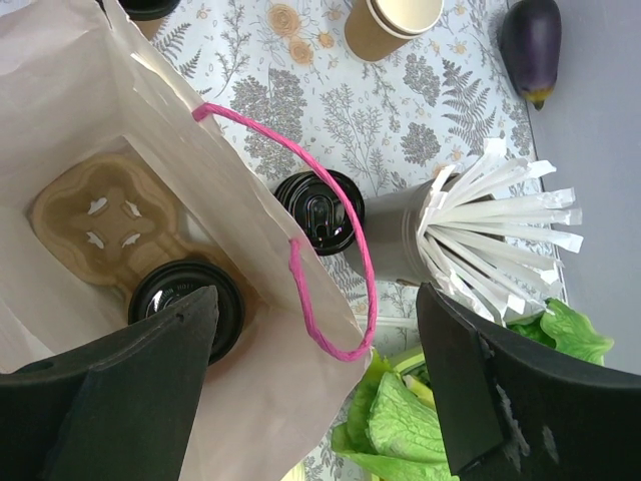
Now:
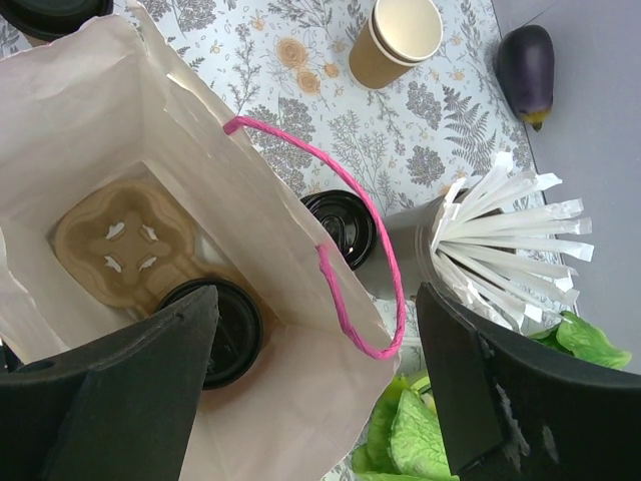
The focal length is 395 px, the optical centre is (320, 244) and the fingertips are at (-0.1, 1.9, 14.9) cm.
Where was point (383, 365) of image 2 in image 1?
[352, 364]
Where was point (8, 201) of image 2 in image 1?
out of view
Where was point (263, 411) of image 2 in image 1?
[241, 395]
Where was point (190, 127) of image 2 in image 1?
[161, 110]
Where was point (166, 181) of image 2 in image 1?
[148, 158]
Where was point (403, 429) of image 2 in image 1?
[381, 411]
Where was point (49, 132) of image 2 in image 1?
[10, 111]
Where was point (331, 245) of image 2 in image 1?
[304, 239]
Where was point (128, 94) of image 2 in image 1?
[97, 70]
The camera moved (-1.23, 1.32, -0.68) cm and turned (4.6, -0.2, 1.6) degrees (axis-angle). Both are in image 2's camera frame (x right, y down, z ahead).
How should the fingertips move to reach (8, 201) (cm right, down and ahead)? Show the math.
Same point in image 1: out of view, so can't triangulate
Depth ≈ 24.7 cm
Right of the camera ≈ -19.8 cm
Down from the camera ≈ -2.7 cm
Offset = (right, down, depth) − fingertips = (-19.8, -2.7, 24.7) − (-0.1, 1.9, 14.9) = (-19.7, -4.6, 9.8) cm
Between the fingers? no
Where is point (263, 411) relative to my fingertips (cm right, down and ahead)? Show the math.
Same point in image 1: (241, 395)
Lens distortion: small
With the camera's turn undone = (241, 395) rotated by (-4.6, 0.2, -1.6) degrees = (245, 435)
Shift in y = 435 − 411 = 24 px
Pixels from centre = 435 − 244 = 191 px
Depth = (focal length × move down − pixels from centre × move ahead) ÷ shift = (395 × 1.32 − 191 × (-0.68)) ÷ 24 = (521.4 − (-129.88)) ÷ 24 = 651.28 ÷ 24 = 27.1 cm
Right of the camera = (x − centre x) × depth ÷ focal length = (263 − 320) × 27.1 ÷ 395 = -3.9 cm
Down from the camera = (y − centre y) × depth ÷ focal length = (411 − 244) × 27.1 ÷ 395 = 11.5 cm
Offset = (right, down, depth) − fingertips = (-3.9, 11.5, 27.1) − (-0.1, 1.9, 14.9) = (-3.8, 9.6, 12.2) cm
Between the fingers? no
